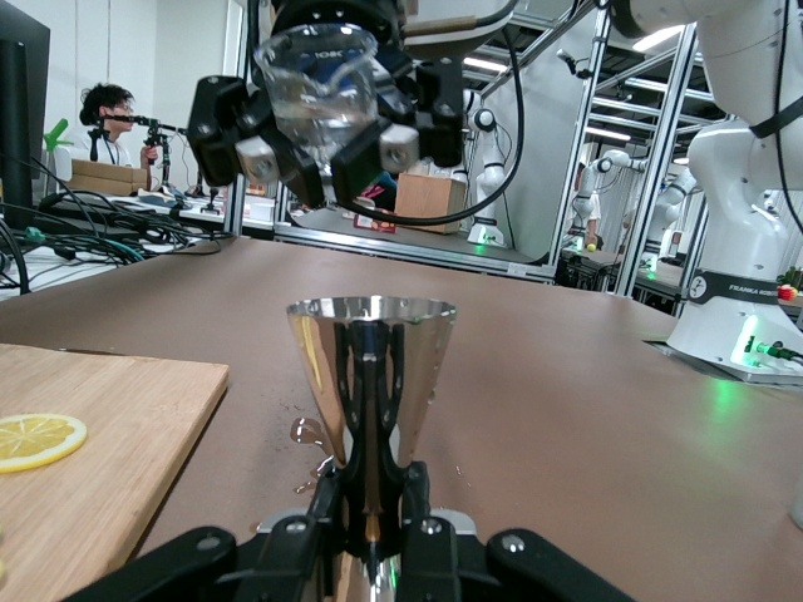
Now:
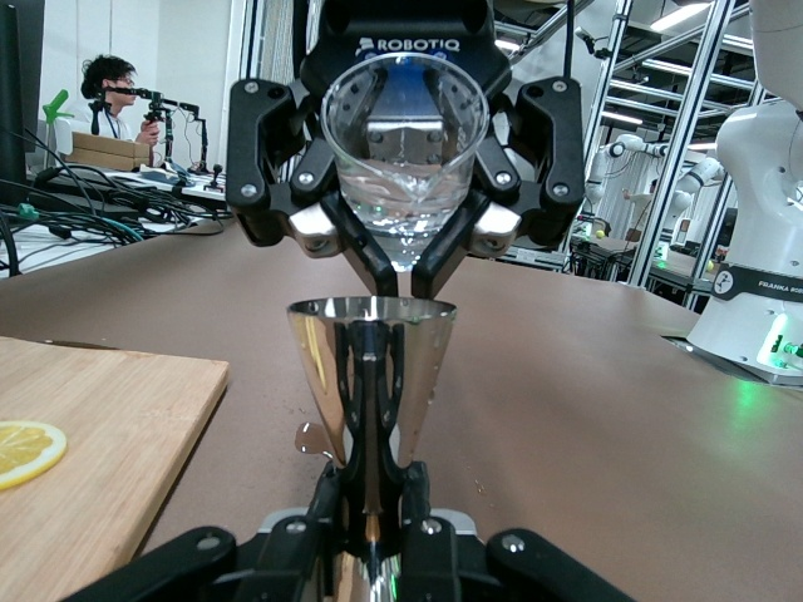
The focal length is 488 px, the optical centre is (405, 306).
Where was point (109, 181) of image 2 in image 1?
[111, 205]
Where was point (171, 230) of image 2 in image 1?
[170, 250]
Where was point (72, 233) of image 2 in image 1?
[76, 255]
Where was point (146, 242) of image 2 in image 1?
[146, 262]
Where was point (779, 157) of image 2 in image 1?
[741, 169]
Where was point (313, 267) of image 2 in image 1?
[309, 283]
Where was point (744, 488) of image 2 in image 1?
[707, 470]
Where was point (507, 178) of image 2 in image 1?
moved
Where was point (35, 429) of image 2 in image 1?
[59, 420]
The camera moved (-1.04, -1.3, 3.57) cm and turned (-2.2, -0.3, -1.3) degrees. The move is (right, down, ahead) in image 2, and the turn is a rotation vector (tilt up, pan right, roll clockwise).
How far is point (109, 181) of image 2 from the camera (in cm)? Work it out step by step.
Same point in image 1: (111, 205)
Lens distortion: small
Without the rotation = (111, 205) rotated by (2.2, 0.3, 1.3) degrees = (114, 179)
Shift in x = 114 - 109 = 5 px, too small to triangulate
Estimated depth ~ 100.5 cm
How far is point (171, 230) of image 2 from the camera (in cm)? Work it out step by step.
Same point in image 1: (170, 250)
Lens distortion: small
Without the rotation = (170, 250) rotated by (2.2, 0.3, 1.3) degrees = (173, 226)
Shift in y = 226 - 230 = -4 px, too small to triangulate
Estimated depth ~ 99.7 cm
